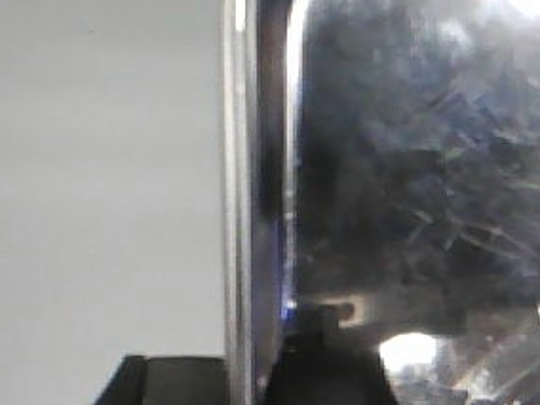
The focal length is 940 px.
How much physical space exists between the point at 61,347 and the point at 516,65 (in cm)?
116.8

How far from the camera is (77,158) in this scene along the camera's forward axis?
62.95 inches

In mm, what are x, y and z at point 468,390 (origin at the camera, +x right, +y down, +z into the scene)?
(41, 39, 201)

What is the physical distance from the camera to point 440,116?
0.507ft

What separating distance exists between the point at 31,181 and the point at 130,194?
174mm

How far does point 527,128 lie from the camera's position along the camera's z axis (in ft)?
0.53

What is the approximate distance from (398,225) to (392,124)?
0.072 feet

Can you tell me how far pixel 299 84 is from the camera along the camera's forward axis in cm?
14.9

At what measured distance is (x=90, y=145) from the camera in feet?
5.33

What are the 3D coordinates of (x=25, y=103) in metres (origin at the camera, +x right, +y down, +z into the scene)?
(-0.436, -0.175, 1.649)

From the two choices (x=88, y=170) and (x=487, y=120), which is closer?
(x=487, y=120)

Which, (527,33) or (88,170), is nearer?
(527,33)

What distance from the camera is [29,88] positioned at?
1.69m

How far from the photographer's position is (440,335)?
18.7cm

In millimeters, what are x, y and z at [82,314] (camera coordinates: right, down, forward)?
(-274, 165, 1375)

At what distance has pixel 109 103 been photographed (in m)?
1.75

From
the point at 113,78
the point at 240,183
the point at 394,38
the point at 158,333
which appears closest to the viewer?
the point at 240,183

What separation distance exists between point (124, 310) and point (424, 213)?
4.273 feet

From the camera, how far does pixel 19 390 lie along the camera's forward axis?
105.7 centimetres

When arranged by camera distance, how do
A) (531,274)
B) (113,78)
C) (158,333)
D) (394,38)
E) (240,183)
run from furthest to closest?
(113,78)
(158,333)
(531,274)
(394,38)
(240,183)

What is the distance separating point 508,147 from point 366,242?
2.9 centimetres

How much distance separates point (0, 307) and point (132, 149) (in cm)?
44.9
